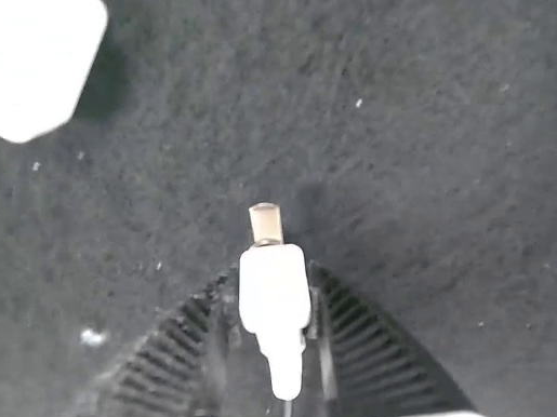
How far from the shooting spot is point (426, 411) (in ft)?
0.266

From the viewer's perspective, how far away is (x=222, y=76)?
110mm

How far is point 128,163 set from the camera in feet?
0.389

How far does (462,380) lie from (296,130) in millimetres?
90

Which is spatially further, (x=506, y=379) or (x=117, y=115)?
(x=506, y=379)

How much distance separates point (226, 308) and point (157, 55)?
0.191 ft

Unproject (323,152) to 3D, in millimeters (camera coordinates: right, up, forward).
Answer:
(11, 13, 116)

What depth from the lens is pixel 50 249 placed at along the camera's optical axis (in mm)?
128

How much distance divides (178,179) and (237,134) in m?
0.018

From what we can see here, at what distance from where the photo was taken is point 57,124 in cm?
10.5

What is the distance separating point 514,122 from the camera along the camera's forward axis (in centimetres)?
11.3

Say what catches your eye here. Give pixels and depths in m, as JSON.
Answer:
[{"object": "white block", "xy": [16, 51], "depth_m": 0.090}, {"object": "small white plug", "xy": [272, 294], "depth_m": 0.109}]

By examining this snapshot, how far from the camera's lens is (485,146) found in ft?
0.379

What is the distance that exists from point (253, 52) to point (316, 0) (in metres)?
0.017

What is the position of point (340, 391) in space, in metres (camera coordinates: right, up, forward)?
(0.011, -0.032, 0.086)

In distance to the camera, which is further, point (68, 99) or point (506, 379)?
point (506, 379)

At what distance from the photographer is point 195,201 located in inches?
4.80
